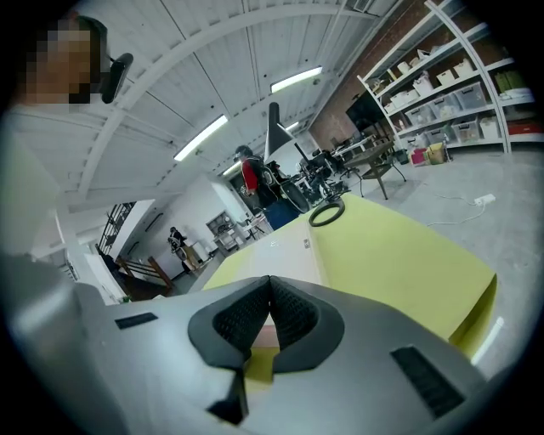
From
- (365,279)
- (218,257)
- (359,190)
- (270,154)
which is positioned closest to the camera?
(365,279)

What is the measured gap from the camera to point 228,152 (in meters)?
4.51

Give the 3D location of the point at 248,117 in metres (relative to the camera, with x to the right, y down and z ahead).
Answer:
(-0.625, -2.882, 3.184)

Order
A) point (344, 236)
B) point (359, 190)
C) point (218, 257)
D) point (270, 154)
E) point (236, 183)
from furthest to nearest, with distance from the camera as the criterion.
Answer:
point (236, 183), point (218, 257), point (359, 190), point (270, 154), point (344, 236)

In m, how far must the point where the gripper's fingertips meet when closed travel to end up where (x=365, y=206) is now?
0.37

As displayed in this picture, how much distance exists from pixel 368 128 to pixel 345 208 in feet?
15.58

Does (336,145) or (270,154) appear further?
(336,145)

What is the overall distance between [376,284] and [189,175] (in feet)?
16.73

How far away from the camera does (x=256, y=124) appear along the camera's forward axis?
3.83 meters

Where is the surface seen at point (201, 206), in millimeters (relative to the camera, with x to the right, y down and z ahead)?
(-2643, -371, 4580)

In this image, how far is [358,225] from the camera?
0.945 ft

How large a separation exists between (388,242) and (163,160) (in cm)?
376.4

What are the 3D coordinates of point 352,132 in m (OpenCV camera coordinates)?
(3.224, -3.286, 4.026)

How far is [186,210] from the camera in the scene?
178.38 inches

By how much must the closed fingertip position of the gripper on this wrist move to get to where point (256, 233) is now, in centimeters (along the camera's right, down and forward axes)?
(-49.2, 54.7, 447.7)

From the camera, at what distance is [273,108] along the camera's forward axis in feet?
1.49

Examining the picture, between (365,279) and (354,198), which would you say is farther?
(354,198)

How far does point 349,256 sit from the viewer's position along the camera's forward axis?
23.0 cm

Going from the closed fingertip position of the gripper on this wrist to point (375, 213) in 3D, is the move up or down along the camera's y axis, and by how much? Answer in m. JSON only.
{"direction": "up", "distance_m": 0.060}

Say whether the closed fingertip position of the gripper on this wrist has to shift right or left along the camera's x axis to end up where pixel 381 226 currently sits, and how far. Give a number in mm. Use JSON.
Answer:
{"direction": "right", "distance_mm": 252}

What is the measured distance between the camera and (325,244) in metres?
0.31

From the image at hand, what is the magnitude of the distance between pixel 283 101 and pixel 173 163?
12.338 ft

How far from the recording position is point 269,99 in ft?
9.35

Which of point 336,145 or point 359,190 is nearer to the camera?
point 359,190

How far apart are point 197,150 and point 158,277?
15.363 feet

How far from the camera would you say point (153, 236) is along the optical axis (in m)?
4.44

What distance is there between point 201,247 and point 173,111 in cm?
432.9
